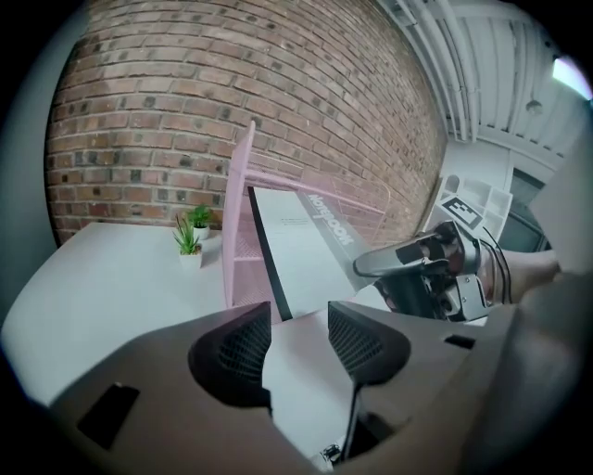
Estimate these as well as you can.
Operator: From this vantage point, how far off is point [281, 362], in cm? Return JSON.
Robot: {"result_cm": 17.5}
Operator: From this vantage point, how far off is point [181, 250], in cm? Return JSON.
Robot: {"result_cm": 25.1}
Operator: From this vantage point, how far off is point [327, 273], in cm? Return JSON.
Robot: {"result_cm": 14.9}
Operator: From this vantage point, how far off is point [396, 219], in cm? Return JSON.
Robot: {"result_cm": 120.3}
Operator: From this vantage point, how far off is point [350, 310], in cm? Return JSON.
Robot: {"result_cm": 7.2}
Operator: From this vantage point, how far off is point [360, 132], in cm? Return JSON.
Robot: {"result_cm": 58.1}
